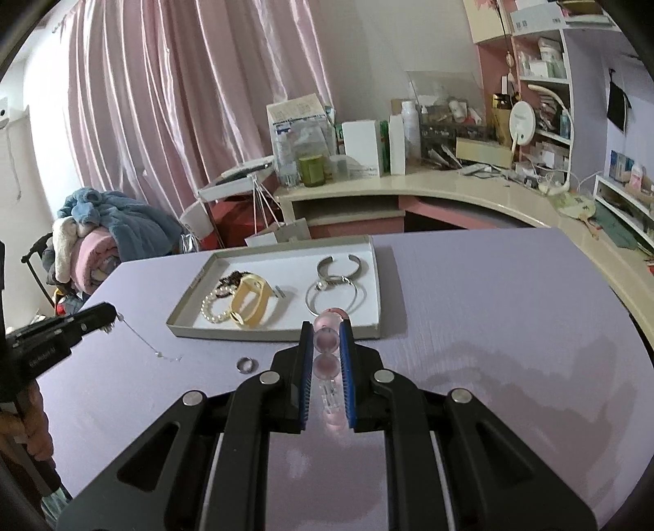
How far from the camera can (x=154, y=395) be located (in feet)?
0.77

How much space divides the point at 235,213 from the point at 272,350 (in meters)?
0.67

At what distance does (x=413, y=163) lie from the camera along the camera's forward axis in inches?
33.13

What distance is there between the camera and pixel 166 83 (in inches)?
28.24

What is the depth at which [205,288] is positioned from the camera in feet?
1.31

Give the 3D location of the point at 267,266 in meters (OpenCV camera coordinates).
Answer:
(-0.100, 0.002, 0.423)

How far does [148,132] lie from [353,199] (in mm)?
1053

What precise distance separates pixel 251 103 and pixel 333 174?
21.01 inches

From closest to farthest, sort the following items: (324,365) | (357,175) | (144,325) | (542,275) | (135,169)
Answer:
(324,365)
(542,275)
(144,325)
(357,175)
(135,169)

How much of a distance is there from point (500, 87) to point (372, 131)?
772 mm

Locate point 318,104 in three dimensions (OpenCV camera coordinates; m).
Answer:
(-0.029, -0.571, 0.763)

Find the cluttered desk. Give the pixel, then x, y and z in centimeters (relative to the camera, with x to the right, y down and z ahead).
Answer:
[470,184], at (43.1, -24.4, 63.8)

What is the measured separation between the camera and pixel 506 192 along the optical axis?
0.56m

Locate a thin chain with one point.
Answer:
(140, 336)

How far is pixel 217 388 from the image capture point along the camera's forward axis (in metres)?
0.24

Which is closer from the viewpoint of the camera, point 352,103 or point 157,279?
point 157,279

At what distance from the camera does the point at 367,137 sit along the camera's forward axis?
2.279ft

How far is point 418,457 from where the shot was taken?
4.2cm

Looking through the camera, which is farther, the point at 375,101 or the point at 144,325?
the point at 375,101
